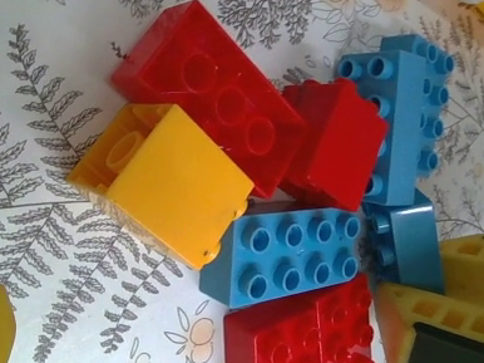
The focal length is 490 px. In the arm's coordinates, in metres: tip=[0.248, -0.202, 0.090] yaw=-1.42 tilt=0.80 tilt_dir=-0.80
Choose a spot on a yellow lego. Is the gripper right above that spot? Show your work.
Yellow lego: at (154, 163)
Spot straight below the gripper: (92, 231)
Offset right in the picture ≈ 0.006 m
Offset up in the picture ≈ 0.023 m
Picture right, in the arm's axes = (cos(yaw), sin(yaw)) = (cos(-1.42), sin(-1.42)) = (0.150, -0.989)
Picture up, in the arm's axes = (-sin(yaw), cos(yaw)) = (0.989, 0.150)
Move = offset right × picture right + offset up × picture up = 0.006 × (0.150, -0.989) + 0.023 × (0.989, 0.150) = (0.024, -0.002) m
New position = tip + move = (0.248, -0.202) + (0.024, -0.002) = (0.272, -0.204) m
Length of the move = √(0.024² + (-0.002)²) = 0.024 m
Lined up (within 0.02 m)? 0.024 ≥ 0.02, so no
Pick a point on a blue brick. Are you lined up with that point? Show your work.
Blue brick: at (403, 232)
Spot straight below the gripper: (92, 231)
Offset right in the picture ≈ 0.122 m
Offset up in the picture ≈ -0.015 m
Picture right, in the arm's axes = (cos(yaw), sin(yaw)) = (cos(-1.42), sin(-1.42)) = (0.150, -0.989)
Picture up, in the arm's axes = (-sin(yaw), cos(yaw)) = (0.989, 0.150)
Move = offset right × picture right + offset up × picture up = 0.122 × (0.150, -0.989) + (-0.015) × (0.989, 0.150) = (0.003, -0.123) m
New position = tip + move = (0.248, -0.202) + (0.003, -0.123) = (0.251, -0.325) m
Length of the move = √(0.003² + (-0.123)²) = 0.123 m
Lined up (within 0.02 m)? 0.123 ≥ 0.02, so no
